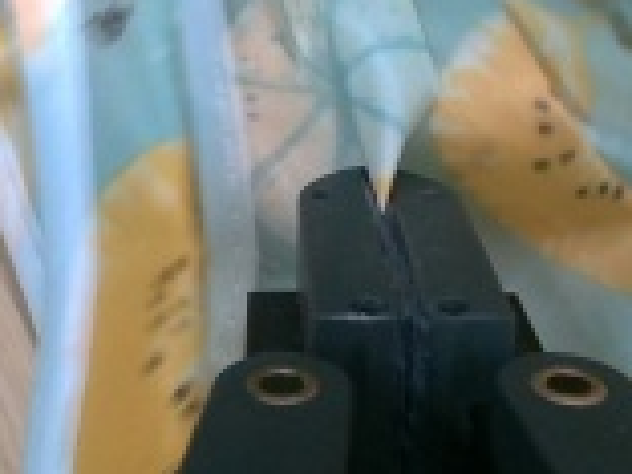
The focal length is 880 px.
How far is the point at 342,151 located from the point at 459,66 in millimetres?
19

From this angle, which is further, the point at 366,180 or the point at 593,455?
the point at 366,180

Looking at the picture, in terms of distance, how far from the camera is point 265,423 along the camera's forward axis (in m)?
0.067

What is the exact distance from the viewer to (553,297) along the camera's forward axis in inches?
5.02

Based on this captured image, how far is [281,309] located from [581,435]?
0.114 feet

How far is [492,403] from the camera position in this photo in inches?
2.89

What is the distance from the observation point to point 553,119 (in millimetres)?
125

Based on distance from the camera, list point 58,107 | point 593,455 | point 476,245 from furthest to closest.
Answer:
point 58,107, point 476,245, point 593,455

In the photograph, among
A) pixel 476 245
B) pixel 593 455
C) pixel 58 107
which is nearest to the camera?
pixel 593 455

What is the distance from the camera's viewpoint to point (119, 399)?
101 mm

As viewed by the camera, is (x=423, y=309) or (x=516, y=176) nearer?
(x=423, y=309)

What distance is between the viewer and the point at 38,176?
4.51 inches

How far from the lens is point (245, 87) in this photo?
0.394ft

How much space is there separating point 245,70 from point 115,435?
0.175 feet

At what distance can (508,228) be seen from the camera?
12.8 centimetres

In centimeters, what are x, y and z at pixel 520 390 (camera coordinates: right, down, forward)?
(1.6, 1.2, 7.1)

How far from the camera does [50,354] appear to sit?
0.104m

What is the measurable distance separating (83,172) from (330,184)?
0.030 meters

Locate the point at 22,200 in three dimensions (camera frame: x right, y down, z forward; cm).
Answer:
(-4.5, -0.6, 13.5)

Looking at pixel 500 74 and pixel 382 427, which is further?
pixel 500 74

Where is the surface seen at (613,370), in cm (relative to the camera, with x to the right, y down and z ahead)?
(2.4, 1.1, 7.4)

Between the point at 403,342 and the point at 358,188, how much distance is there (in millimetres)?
29

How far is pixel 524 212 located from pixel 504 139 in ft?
0.055
